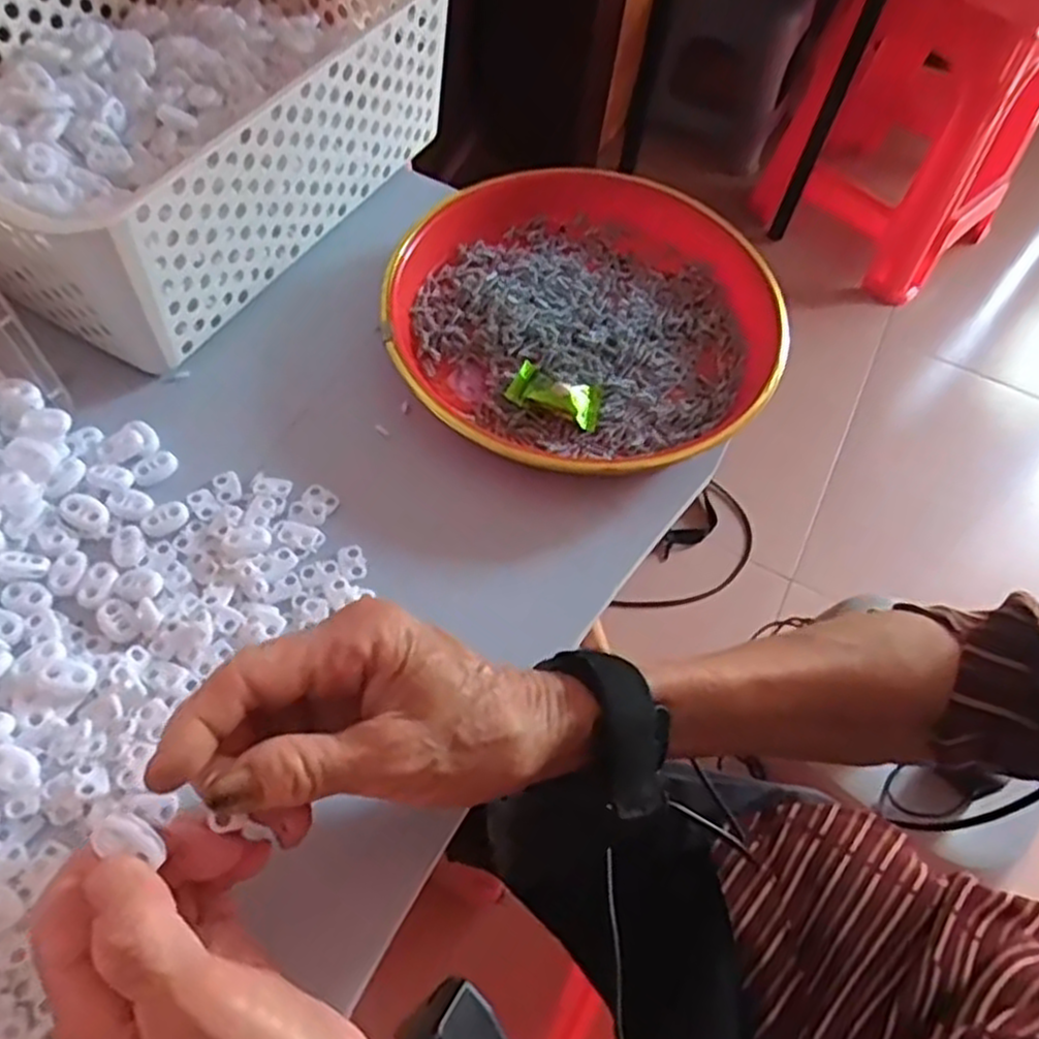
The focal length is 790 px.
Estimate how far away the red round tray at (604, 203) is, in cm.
44.9
